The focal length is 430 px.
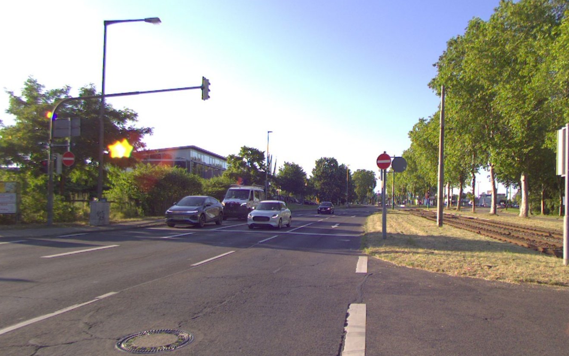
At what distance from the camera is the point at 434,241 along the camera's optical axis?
14.3 metres

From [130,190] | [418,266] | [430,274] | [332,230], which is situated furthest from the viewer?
[130,190]

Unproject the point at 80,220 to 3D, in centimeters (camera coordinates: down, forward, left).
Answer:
(218, 2318, 1076)

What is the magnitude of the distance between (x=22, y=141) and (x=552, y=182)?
273ft

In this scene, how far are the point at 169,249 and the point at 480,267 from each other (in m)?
8.31

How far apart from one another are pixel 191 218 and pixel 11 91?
11.6 meters

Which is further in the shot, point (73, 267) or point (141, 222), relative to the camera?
point (141, 222)

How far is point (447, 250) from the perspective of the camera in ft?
38.3

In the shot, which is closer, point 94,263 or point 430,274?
point 430,274

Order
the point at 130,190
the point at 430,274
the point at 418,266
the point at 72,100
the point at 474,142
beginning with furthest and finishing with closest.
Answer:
the point at 474,142 > the point at 130,190 > the point at 72,100 > the point at 418,266 > the point at 430,274

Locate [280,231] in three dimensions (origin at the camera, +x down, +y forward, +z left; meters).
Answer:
(2.42, 19.80, 0.15)

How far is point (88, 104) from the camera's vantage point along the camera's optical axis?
22795 mm

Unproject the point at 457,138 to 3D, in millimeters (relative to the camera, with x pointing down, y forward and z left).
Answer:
(-4872, 54201, -22414)

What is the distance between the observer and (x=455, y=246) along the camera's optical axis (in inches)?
500

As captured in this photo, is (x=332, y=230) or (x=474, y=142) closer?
(x=332, y=230)

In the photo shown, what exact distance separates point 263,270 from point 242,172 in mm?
47875

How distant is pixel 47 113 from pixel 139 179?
9.66 metres

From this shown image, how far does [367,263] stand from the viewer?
33.2 ft

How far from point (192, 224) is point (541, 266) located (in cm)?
1835

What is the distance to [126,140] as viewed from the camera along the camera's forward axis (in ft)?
75.8

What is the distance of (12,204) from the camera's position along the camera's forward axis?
61.2 ft

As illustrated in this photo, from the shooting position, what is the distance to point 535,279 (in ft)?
25.7

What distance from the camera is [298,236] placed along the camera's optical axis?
17.7m
